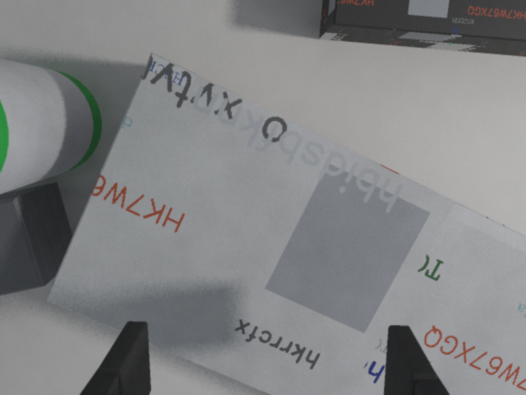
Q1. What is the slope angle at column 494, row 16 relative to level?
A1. 0 deg

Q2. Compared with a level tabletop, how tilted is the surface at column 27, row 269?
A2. 0 deg

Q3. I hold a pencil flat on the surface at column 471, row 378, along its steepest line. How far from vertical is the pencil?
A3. 90 deg

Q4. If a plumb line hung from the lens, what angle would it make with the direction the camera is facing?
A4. 11 deg

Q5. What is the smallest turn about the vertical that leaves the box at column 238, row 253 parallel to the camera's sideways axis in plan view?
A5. 26 deg

